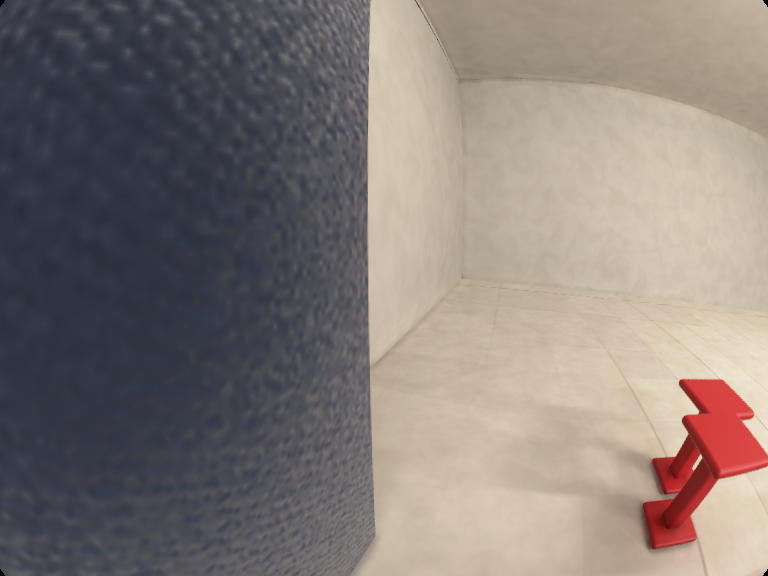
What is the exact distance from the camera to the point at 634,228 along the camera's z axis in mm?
3878

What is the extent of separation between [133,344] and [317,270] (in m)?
0.273

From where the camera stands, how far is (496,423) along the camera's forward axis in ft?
4.584

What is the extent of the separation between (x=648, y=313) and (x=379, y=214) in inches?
168.88

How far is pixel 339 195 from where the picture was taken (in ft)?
1.446

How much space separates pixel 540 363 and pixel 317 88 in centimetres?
236.1

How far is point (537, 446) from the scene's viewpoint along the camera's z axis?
116.5cm

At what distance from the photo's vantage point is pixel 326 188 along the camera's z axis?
0.407 meters

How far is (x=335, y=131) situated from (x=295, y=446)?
0.498 metres

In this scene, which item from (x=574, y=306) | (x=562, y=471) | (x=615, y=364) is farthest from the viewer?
(x=574, y=306)

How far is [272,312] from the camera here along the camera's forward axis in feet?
1.096

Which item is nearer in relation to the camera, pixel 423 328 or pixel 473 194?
pixel 423 328

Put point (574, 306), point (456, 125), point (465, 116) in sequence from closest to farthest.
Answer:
point (574, 306)
point (456, 125)
point (465, 116)

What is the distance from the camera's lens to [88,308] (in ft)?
0.442

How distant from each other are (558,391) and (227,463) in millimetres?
2000

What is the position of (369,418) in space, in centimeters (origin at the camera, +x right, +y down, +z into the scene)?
(-3.4, 30.7, 62.6)

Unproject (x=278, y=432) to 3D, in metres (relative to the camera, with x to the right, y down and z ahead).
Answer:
(-0.148, 0.203, 0.349)

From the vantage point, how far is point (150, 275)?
7.38 inches

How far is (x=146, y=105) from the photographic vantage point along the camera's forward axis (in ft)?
0.486

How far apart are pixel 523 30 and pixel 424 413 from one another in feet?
16.450

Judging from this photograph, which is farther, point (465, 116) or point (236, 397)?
point (465, 116)

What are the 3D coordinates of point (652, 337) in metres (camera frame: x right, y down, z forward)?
(3.088, 0.569, 2.237)

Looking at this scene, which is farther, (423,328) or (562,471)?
(423,328)
